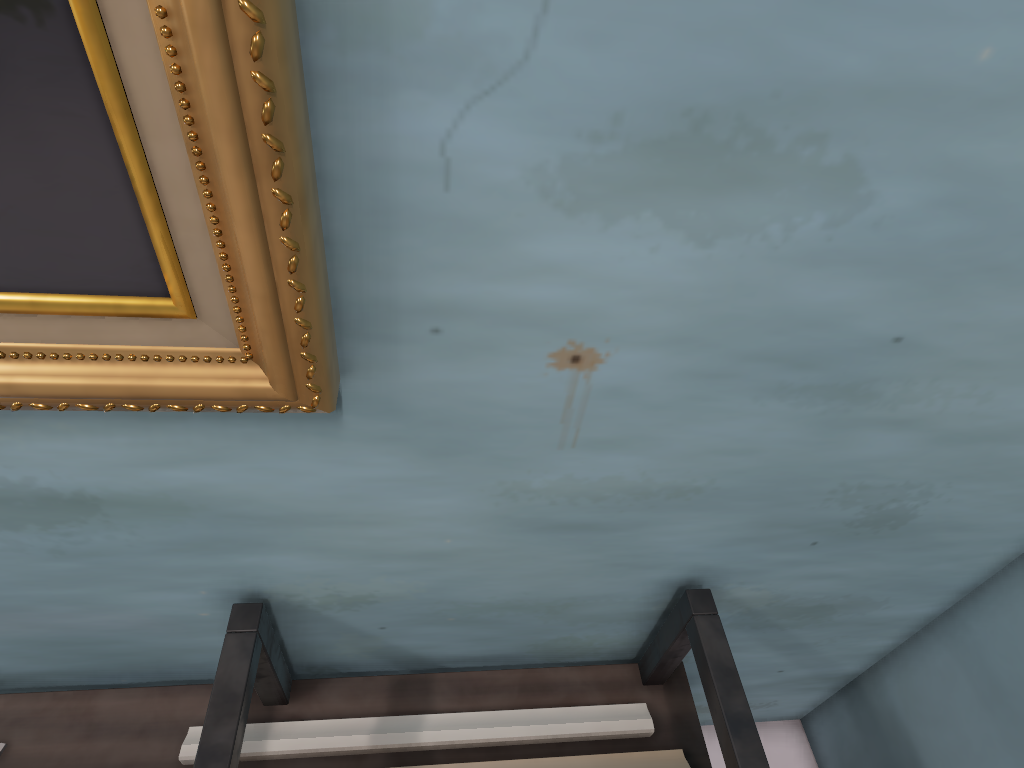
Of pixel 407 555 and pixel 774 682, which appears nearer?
pixel 407 555

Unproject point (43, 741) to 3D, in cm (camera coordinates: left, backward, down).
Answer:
(53.0, -69.5, 40.5)

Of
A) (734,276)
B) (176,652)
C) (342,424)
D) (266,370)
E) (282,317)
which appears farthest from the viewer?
(176,652)

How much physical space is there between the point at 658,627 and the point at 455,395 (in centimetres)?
50.9

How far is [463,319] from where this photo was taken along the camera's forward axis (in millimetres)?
406

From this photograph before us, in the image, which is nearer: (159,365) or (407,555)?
(159,365)

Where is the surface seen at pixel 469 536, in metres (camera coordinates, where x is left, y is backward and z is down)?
(0.041, -0.596, 0.148)

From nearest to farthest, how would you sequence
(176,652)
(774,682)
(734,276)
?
(734,276) < (176,652) < (774,682)

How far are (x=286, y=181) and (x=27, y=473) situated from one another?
0.366 meters

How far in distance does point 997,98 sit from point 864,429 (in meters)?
0.281

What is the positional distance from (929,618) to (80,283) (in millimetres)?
1036

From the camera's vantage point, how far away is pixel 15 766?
2.218ft

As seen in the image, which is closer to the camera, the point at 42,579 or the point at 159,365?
the point at 159,365

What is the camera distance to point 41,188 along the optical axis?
0.298 m

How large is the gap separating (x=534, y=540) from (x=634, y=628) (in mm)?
271

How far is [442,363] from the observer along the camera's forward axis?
0.432 m

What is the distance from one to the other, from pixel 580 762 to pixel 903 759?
0.539 metres

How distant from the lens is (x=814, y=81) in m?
0.315

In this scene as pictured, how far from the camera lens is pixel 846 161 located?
0.349 meters

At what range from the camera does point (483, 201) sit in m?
0.347

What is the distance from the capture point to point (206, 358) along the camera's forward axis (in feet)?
1.207

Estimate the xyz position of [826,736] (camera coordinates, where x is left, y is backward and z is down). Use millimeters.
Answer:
(-551, -1076, 618)

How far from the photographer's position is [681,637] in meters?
0.707
